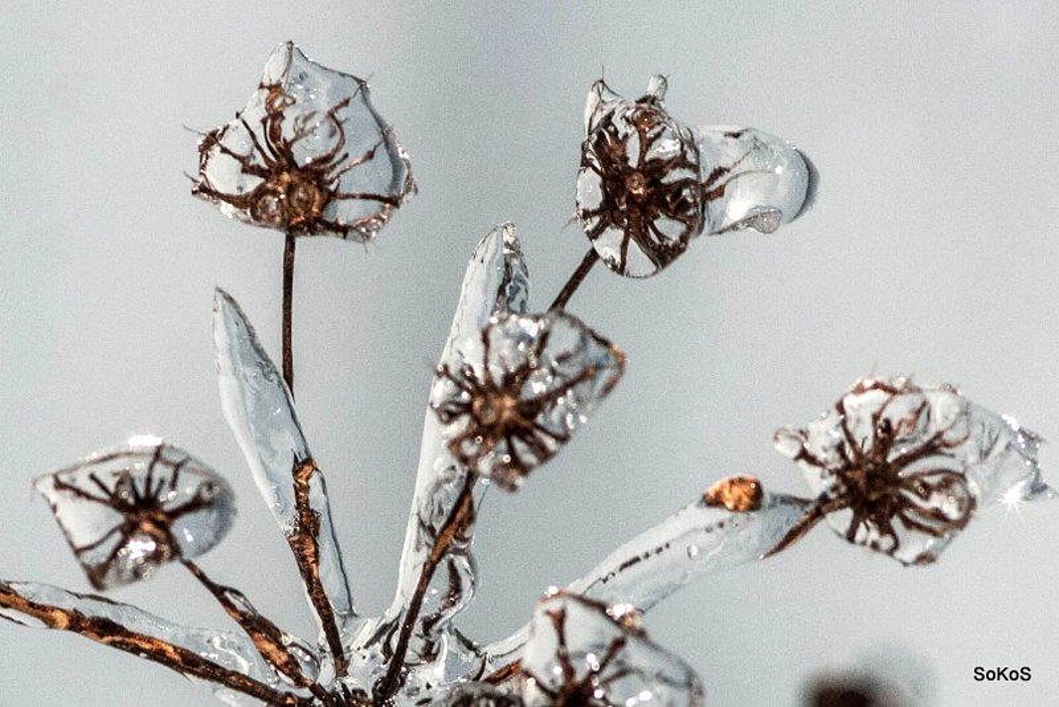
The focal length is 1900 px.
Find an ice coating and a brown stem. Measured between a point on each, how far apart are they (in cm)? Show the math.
Ice coating: pixel (450, 475), depth ≈ 8.9 cm
Brown stem: pixel (311, 560), depth ≈ 9.0 cm
Offset across the image ≈ 0.8 cm
Depth offset = 9.0 - 8.9 = 0.1 cm
Distance = sqrt(offset across the image^2 + depth offset^2) = sqrt(0.8^2 + 0.1^2) = 0.8 cm
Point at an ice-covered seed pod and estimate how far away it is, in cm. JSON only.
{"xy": [678, 182], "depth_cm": 8.8}
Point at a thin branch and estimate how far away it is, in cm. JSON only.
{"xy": [287, 310], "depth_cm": 9.2}
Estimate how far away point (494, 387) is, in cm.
7.5
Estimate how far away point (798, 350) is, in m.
0.117
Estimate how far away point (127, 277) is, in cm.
11.7
